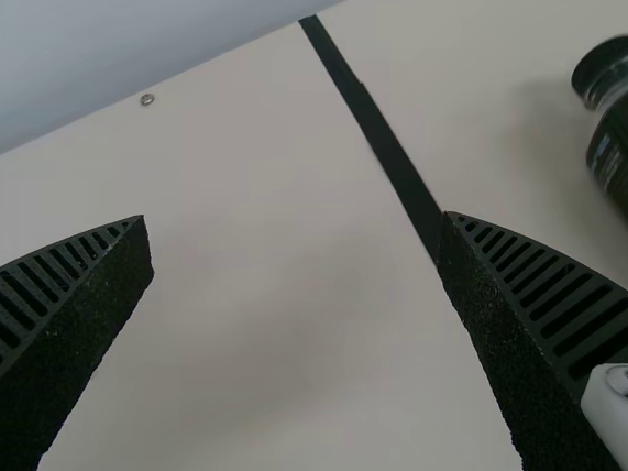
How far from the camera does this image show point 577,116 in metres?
0.275

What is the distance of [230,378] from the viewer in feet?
0.832

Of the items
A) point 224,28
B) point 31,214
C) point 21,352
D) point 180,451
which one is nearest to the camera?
point 21,352

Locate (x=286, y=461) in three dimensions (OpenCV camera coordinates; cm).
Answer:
(-1.4, 11.7, 22.4)

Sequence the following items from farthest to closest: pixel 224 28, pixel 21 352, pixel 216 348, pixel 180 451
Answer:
1. pixel 224 28
2. pixel 216 348
3. pixel 180 451
4. pixel 21 352

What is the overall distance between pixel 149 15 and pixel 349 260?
1.054 feet

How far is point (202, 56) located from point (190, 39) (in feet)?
0.070

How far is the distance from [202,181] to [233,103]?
0.262 feet

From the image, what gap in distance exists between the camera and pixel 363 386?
0.231 metres

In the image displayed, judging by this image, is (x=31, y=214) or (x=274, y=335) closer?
(x=274, y=335)

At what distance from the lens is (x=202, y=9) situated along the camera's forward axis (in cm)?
42.0

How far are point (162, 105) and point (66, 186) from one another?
11.0 cm

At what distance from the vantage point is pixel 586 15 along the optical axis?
12.36 inches

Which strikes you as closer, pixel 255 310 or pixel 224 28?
pixel 255 310

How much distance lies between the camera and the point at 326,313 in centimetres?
25.7

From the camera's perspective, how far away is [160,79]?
45.7cm

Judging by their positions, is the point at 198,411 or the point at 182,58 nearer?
the point at 198,411

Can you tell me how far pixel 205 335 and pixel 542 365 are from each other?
23.1cm

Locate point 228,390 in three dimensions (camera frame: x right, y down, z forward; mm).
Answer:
(-50, 89, 251)

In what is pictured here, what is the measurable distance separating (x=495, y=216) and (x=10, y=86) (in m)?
0.457

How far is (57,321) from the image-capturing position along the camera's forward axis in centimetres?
8.1

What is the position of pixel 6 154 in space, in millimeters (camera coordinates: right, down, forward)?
(-304, -80, 427)

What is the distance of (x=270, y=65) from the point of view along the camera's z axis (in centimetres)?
38.1
